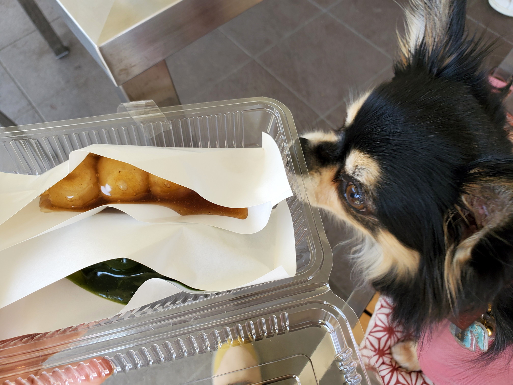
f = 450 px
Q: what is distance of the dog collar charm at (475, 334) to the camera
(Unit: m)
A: 0.329 m
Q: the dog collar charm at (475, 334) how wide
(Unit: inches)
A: 0.8 in
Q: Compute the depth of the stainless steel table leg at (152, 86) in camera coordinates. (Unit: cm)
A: 35.8 cm
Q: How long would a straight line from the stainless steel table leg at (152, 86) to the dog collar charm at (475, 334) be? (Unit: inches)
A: 12.2 in
